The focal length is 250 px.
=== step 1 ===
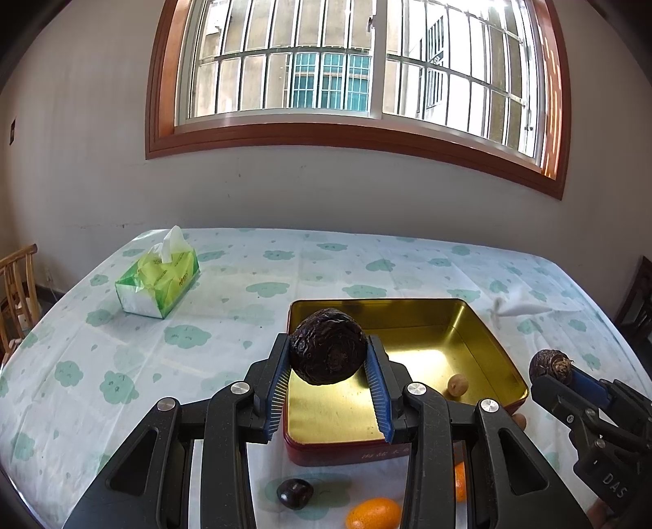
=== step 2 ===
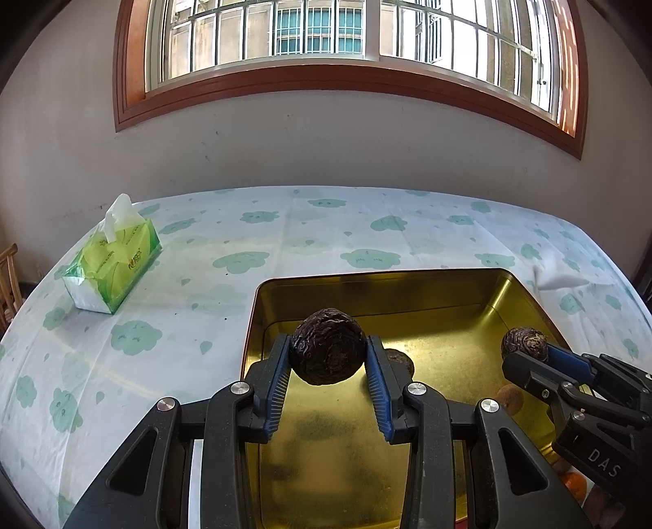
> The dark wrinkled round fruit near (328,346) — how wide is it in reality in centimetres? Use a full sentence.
The estimated width of the dark wrinkled round fruit near (328,346) is 4 cm.
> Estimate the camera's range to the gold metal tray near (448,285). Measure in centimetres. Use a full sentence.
The camera sees the gold metal tray near (448,285) at a depth of 21 cm.
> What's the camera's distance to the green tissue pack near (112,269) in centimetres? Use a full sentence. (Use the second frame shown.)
The scene depth at the green tissue pack near (112,269) is 20 cm.
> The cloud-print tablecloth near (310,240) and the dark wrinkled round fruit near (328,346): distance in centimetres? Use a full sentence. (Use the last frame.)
As the crow flies, the cloud-print tablecloth near (310,240) to the dark wrinkled round fruit near (328,346) is 24 cm.
